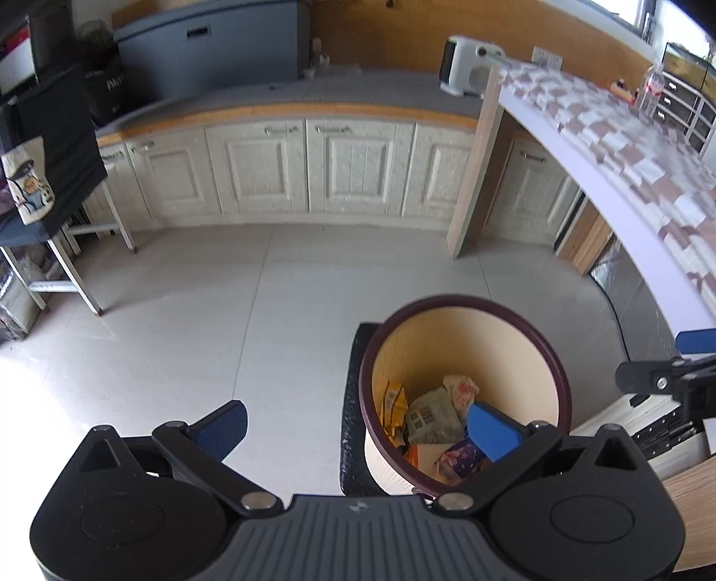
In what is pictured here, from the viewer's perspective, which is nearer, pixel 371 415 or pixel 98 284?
pixel 371 415

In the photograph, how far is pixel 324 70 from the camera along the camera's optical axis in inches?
40.50

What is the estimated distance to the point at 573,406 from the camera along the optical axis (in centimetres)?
85.4

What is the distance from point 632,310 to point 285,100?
140.8 cm

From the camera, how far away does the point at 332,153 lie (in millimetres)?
996

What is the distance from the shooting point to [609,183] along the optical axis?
32.3 cm

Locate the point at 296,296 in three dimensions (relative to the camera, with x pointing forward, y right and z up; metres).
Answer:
(1.039, -0.190, 0.096)

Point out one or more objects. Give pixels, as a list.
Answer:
- black mat [351, 402]
- checked cloth [627, 148]
- small table [58, 233]
- bottle [651, 90]

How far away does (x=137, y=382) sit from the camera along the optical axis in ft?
2.72

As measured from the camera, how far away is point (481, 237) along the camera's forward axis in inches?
49.83

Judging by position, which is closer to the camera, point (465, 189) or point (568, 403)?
point (568, 403)

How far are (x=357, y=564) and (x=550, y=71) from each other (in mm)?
903

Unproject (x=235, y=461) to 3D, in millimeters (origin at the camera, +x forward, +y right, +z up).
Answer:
(733, -299, -332)

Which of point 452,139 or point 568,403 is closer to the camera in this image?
point 568,403

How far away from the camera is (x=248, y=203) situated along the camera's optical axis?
1155 millimetres

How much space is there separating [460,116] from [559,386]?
87.7cm

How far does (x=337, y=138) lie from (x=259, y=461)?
0.97 meters

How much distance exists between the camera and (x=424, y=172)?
1.05m
